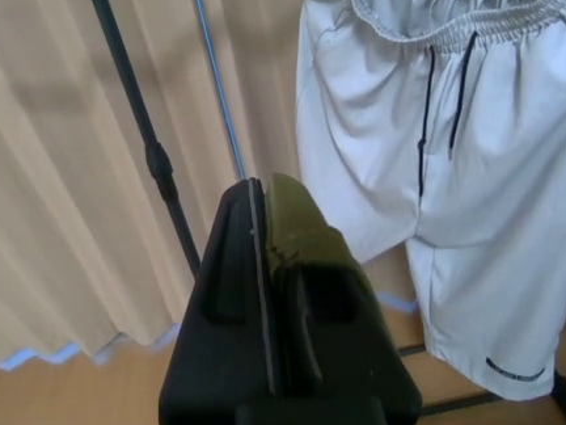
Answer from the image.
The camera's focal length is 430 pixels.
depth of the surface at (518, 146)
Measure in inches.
20.8in.

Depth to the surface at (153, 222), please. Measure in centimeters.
97.4cm.

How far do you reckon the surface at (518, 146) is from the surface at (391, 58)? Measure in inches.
7.8in.

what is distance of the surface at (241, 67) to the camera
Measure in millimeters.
777mm.

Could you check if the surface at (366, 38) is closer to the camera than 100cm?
Yes.

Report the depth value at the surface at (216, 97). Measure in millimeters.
802mm.

